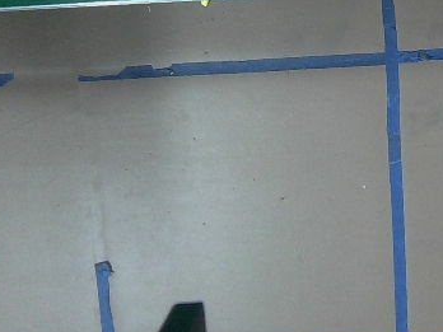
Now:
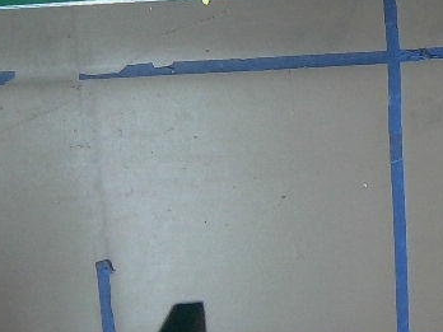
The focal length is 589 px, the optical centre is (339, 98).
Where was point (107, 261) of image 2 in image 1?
[106, 262]
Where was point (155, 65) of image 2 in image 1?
[154, 67]
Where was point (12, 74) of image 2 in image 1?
[10, 76]
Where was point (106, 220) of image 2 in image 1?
[105, 222]
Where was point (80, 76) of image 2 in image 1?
[80, 78]
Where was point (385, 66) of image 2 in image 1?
[383, 68]
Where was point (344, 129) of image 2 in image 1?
[342, 130]
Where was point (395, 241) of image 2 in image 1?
[394, 242]
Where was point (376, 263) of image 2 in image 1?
[375, 265]
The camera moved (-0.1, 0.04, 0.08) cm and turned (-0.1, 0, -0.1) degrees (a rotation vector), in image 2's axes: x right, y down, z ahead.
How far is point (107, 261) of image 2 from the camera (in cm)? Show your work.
Match in image 1: (106, 262)
Lens distortion: small
Corrected for the turn = (106, 262) rotated by (0.1, 0, 0.1) degrees = (106, 260)
Shift in x = 106 − 107 = -1 px, too small to triangulate
Estimated depth ≈ 49.0 cm
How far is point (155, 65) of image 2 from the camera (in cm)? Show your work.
Match in image 1: (154, 67)
Lens distortion: small
Corrected for the turn = (154, 67) rotated by (0.1, 0, 0.1) degrees = (154, 66)
Shift in x = 154 − 155 = -1 px, too small to triangulate
Estimated depth ≈ 47.0 cm
